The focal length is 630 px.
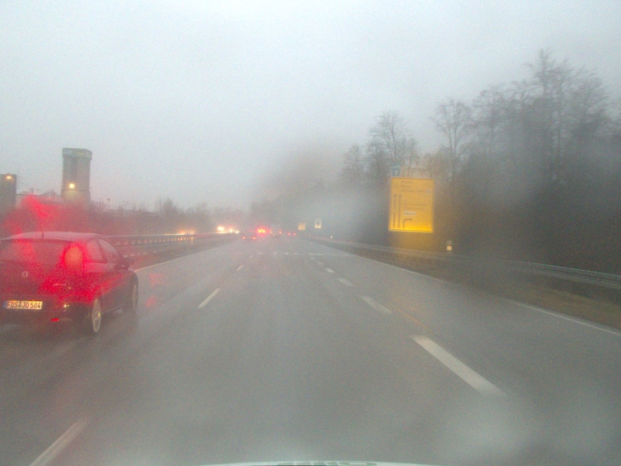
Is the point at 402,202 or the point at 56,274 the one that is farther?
the point at 402,202

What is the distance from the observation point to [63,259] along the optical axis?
7265mm

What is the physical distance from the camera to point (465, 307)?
1651 inches

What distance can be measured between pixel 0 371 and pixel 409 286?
37194 millimetres

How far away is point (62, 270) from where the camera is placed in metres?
7.25

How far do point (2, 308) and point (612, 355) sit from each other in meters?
7.64

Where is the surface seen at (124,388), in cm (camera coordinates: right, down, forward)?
(-185, 147, 618)

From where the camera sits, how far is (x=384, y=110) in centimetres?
4230

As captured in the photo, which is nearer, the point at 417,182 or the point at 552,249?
the point at 552,249

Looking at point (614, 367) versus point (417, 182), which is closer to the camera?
point (614, 367)

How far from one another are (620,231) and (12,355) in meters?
25.7

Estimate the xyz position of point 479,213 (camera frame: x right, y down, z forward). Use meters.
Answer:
(11.20, -1.28, 41.97)

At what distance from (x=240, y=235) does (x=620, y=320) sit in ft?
210

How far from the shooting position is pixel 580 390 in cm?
637

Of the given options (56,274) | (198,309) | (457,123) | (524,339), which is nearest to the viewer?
(56,274)

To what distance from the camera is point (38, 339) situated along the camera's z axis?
6.90 metres

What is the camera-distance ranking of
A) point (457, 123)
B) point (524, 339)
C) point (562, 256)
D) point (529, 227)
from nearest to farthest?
point (524, 339)
point (562, 256)
point (529, 227)
point (457, 123)

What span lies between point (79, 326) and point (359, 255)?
119ft

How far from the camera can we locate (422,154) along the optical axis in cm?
4245

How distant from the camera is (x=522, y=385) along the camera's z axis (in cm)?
646

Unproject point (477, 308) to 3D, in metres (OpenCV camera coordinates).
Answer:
(11.03, 4.79, 41.81)

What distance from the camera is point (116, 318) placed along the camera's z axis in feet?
31.6

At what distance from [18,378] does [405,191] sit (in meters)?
37.3
